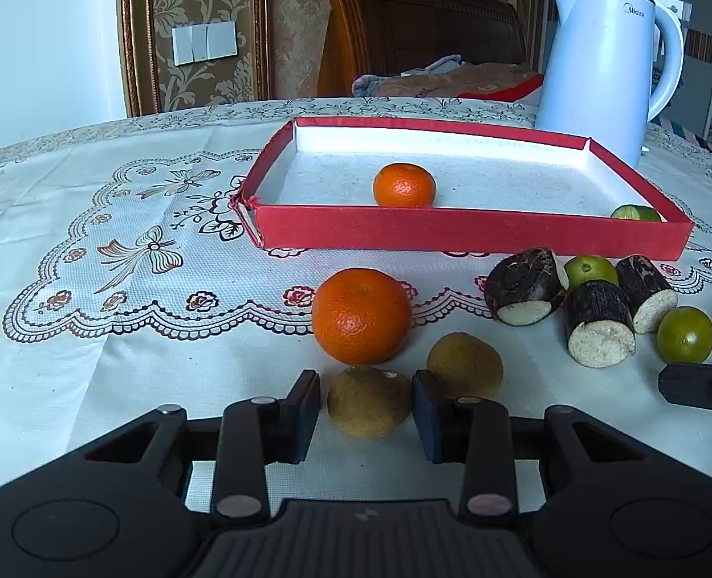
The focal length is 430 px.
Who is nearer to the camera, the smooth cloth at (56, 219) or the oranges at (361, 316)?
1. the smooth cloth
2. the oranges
2
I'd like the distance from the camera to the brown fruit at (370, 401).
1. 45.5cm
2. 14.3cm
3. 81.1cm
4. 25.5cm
2
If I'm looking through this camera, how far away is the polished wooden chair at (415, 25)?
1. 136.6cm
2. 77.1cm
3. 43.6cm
1
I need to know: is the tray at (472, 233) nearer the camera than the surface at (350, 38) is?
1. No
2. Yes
2
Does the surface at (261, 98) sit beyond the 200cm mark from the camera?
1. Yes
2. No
2
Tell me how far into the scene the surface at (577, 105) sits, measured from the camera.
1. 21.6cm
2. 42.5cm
2
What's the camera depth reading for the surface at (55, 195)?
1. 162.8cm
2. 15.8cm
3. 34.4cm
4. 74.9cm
3
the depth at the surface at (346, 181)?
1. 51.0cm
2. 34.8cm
2
